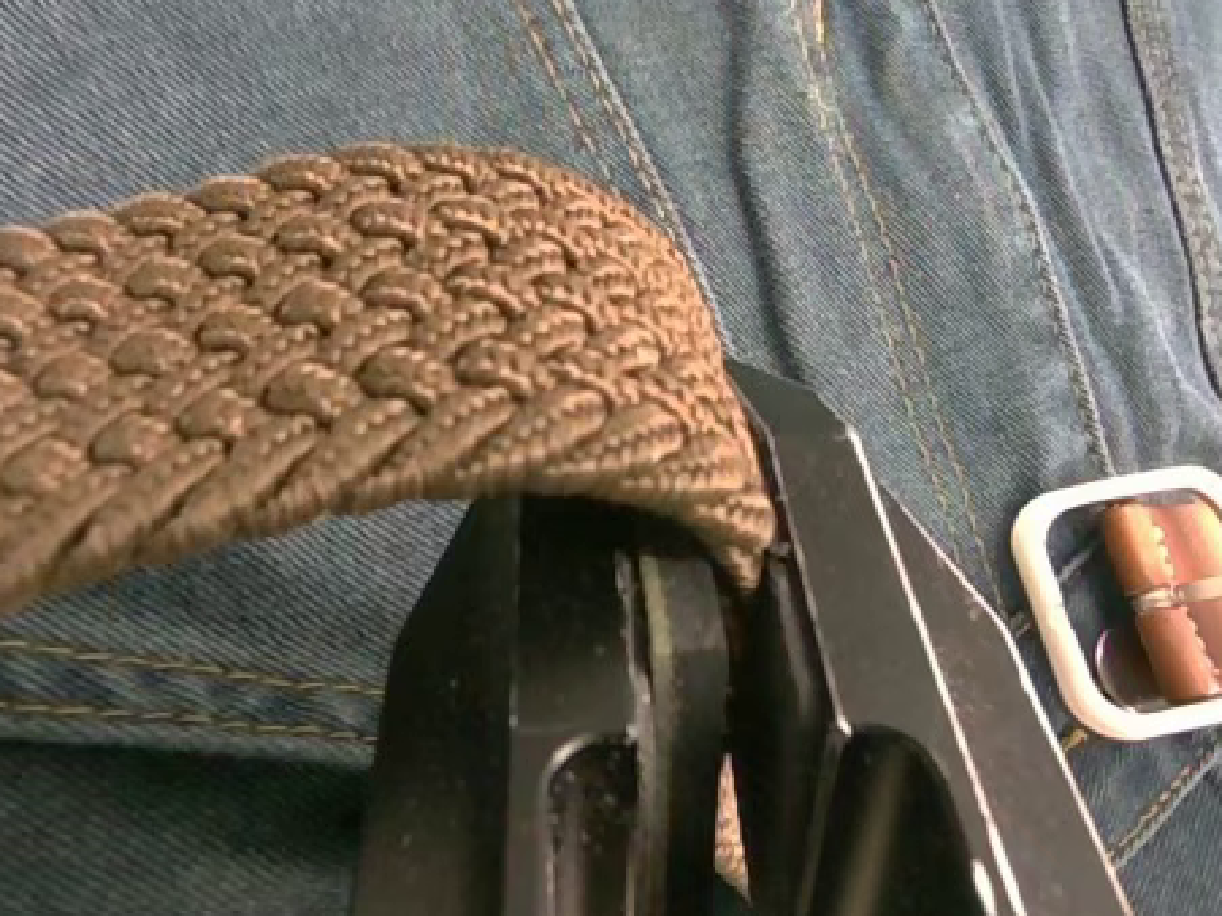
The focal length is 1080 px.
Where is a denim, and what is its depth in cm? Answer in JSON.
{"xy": [1028, 47], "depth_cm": 23.6}
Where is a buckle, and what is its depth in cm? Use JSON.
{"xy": [1101, 714], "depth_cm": 17.7}
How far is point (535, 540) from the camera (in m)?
0.067
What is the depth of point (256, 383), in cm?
5.9
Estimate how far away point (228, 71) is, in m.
0.155
